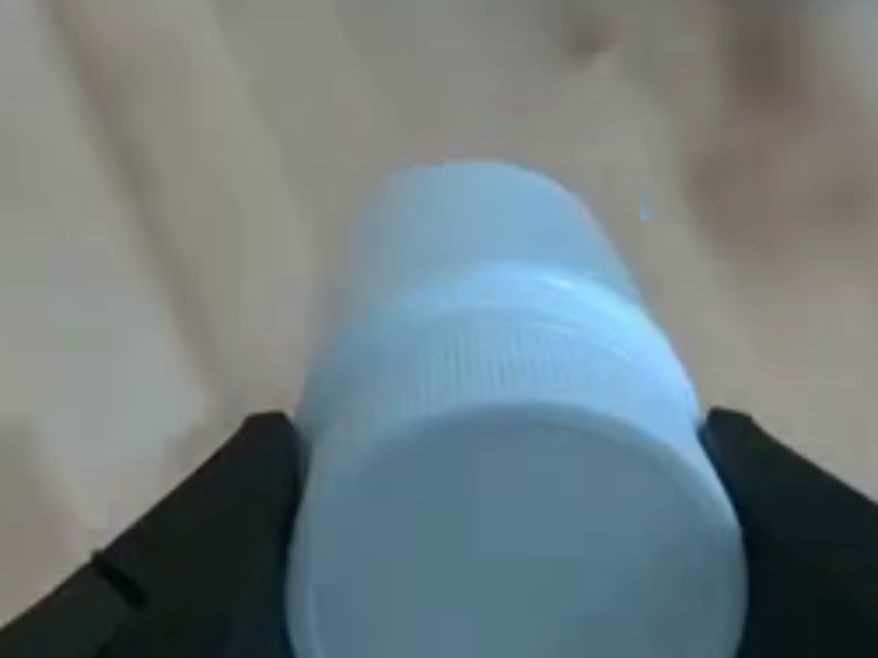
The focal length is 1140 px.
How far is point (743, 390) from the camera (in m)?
0.291
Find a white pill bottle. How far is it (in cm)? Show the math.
Pixel: (501, 449)
Endpoints: (306, 477), (718, 477)
Apparent size = 718 - 306 = 412 px
True size ~ 3.1 cm
Distance from the camera = focal length * true size / apparent size = 1140 * 3.1 / 412 = 8.6 cm
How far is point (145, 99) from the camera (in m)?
0.295
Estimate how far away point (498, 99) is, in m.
0.297
